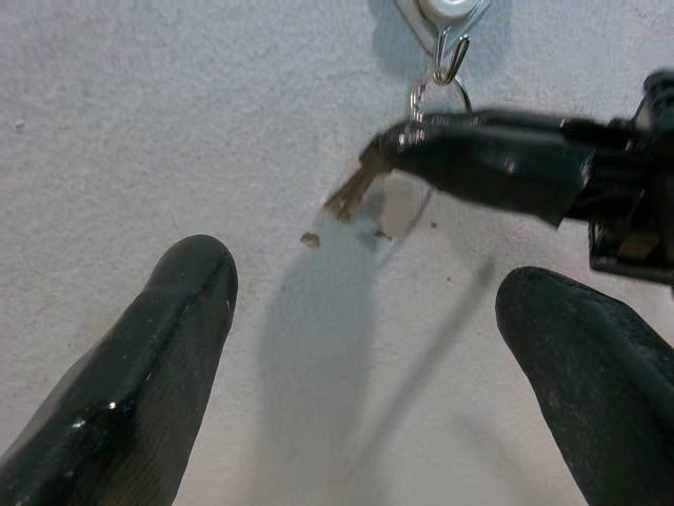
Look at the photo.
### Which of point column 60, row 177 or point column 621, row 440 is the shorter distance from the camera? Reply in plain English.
It's point column 621, row 440.

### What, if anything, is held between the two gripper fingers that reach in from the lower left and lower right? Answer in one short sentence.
The gripper fingers are open and hold nothing between them.

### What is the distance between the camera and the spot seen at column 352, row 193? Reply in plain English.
It's roughly 6.9in from the lens.

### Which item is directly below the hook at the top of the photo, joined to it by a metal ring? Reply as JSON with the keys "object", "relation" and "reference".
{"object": "black item with a brown tip", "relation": "under", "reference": "hook"}

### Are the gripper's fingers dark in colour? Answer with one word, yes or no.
Yes

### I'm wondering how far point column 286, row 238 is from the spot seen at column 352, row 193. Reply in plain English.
That's roughly 1.3in.

